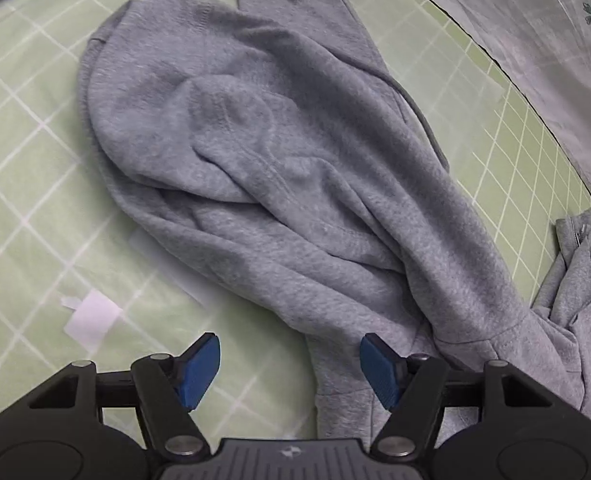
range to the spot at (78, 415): 6.1 centimeters
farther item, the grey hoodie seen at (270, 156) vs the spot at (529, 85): the spot at (529, 85)
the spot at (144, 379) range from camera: 8.3 centimeters
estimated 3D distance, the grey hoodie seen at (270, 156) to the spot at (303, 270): 6.5 centimeters
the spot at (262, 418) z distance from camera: 18.7 centimeters
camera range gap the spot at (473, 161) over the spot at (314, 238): 10.8 centimeters
